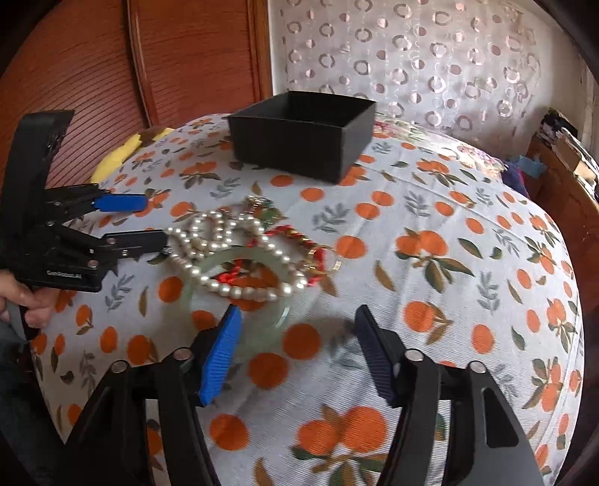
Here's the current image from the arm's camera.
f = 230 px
### hey which is further back, the spot at (170, 77) or the spot at (218, 379)
the spot at (170, 77)

### Compared to the spot at (402, 201), how much farther from the lens is the spot at (222, 94) (inches)?
28.9 inches

### Say the depth of the spot at (330, 300). Use inches.
5.3 inches

